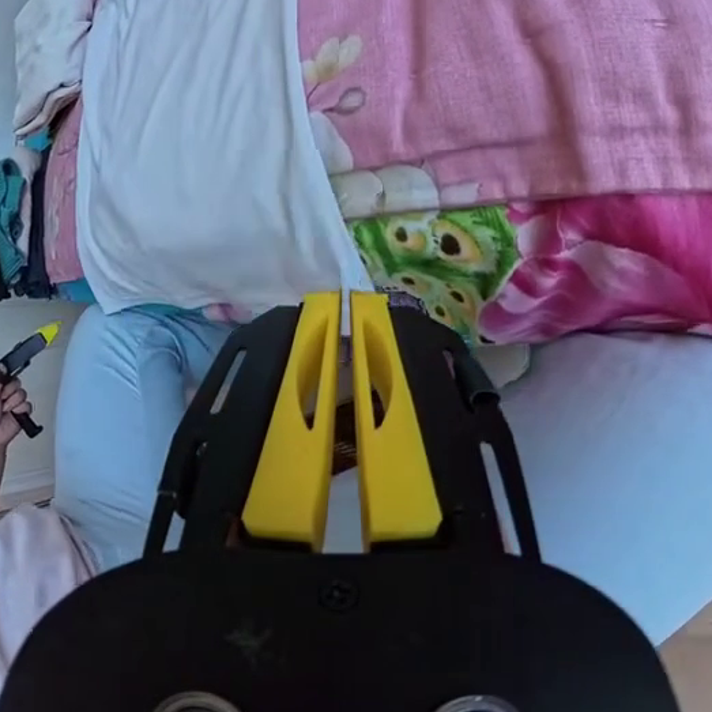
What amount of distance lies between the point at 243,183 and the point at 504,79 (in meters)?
0.170

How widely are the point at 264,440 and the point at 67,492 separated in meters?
0.550

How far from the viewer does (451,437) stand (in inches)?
3.04

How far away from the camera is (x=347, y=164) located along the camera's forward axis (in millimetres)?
182

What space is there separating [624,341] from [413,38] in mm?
193

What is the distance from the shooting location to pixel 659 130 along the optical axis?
97mm

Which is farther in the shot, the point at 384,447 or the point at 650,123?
the point at 650,123

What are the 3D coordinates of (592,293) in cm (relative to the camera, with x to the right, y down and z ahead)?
(11.1, -2.6, 15.9)

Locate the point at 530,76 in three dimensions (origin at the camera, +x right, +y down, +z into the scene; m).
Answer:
(0.072, -0.108, 0.118)

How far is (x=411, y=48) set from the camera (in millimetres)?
143

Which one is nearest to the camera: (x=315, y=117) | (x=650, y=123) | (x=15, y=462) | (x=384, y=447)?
(x=384, y=447)

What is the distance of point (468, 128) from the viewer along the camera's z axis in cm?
14.1

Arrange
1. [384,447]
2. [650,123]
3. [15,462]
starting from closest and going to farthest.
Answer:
1. [384,447]
2. [650,123]
3. [15,462]

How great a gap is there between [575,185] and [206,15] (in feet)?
1.069

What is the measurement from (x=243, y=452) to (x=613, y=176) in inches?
5.92

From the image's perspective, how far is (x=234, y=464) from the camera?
71mm

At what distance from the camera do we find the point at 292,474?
0.071m

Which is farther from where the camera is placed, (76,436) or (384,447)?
(76,436)

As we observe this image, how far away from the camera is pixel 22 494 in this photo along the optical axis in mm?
1315

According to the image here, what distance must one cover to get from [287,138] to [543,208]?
14.6 centimetres

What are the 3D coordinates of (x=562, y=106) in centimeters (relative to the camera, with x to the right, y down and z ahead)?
(8.2, -9.2, 11.5)

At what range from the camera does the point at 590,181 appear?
121mm

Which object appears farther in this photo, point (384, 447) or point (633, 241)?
point (633, 241)
